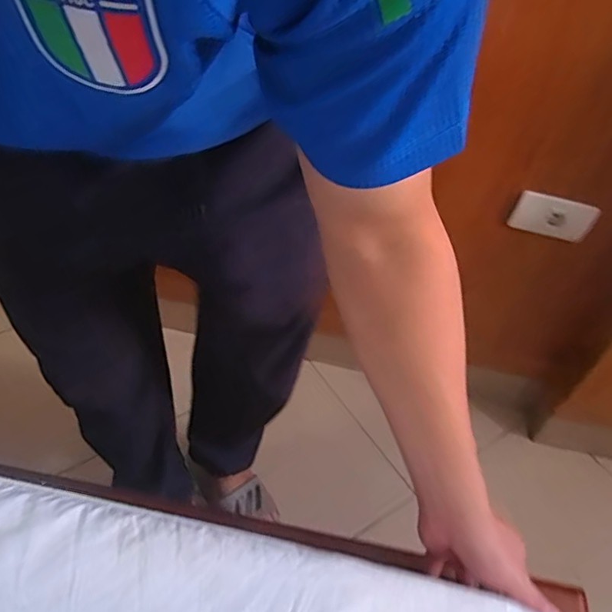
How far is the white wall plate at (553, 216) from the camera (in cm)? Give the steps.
Edges: (514, 207), (593, 226)
Physical size: about 13.0 cm
Size in pixels = sqrt((593 - 514)^2 + (226 - 207)^2) = 81 px
Focal length: about 560 px
Depth = focal length * physical size / size in pixels = 560 * 13.0 / 81 = 89.9 cm
